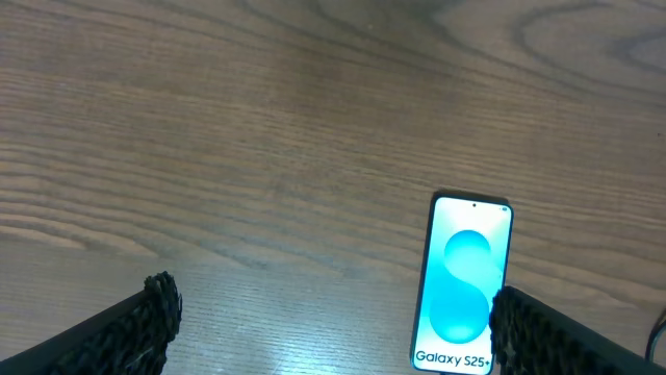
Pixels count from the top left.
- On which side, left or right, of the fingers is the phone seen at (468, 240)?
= right
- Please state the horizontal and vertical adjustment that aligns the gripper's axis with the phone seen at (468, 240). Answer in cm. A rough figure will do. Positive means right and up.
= 12, -10
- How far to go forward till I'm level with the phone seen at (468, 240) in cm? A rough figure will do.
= 18
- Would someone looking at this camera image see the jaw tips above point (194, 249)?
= no
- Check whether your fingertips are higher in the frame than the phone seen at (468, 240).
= no
